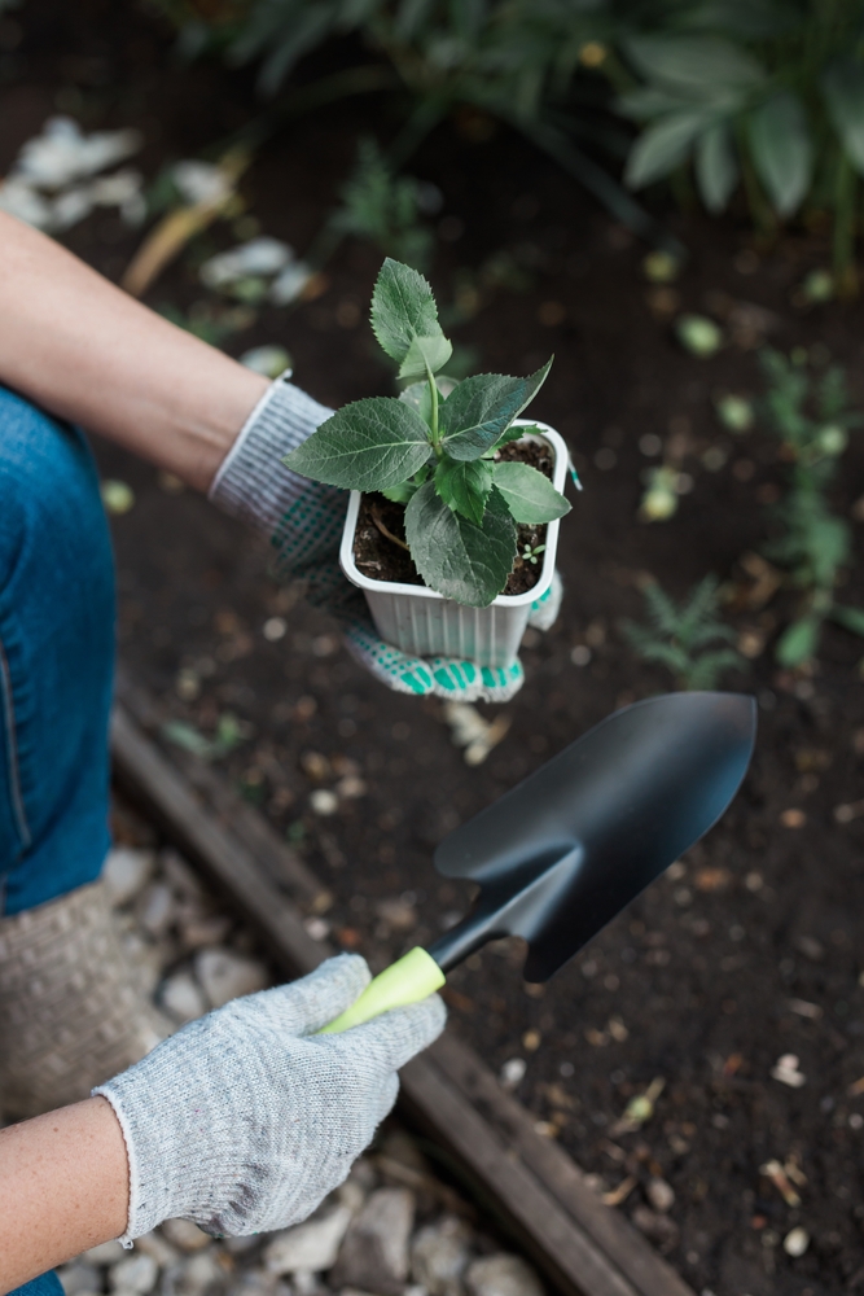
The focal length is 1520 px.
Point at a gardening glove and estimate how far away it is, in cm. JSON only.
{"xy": [318, 550], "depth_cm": 75.5}
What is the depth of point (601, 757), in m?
0.80
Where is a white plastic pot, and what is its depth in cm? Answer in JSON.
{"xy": [446, 616], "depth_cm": 68.8}
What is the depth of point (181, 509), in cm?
115.3
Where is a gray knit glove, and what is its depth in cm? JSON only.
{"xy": [262, 1104], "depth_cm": 66.0}
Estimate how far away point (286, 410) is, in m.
0.73
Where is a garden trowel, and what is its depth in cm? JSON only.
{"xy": [580, 836], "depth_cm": 78.5}
